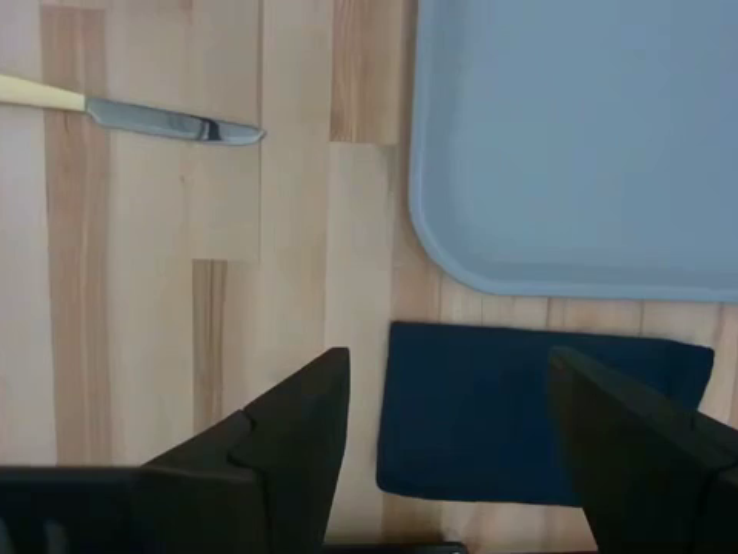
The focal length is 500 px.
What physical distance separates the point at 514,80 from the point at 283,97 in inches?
5.99

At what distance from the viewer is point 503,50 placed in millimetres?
324

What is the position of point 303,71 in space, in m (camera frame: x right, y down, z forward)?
(-0.041, -0.132, 0.324)

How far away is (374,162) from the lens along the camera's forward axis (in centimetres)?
33.1

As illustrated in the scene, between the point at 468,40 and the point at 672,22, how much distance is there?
0.143 m

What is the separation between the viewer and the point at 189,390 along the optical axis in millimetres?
343

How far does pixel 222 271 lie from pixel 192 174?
2.55 inches

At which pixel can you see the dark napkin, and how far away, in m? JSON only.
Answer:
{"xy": [538, 408], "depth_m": 0.342}

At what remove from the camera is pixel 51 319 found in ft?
1.100

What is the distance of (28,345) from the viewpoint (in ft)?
1.104

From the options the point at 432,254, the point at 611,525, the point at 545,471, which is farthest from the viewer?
the point at 545,471

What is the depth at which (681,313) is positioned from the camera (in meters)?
0.347

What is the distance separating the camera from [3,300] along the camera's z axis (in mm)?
333

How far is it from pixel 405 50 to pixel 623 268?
0.211 m

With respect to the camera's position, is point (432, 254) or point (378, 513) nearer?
point (432, 254)

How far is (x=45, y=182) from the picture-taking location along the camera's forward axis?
327 millimetres

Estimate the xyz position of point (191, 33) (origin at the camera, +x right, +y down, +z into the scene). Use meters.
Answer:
(-0.111, -0.153, 0.320)

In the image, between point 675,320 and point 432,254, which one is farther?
point 675,320
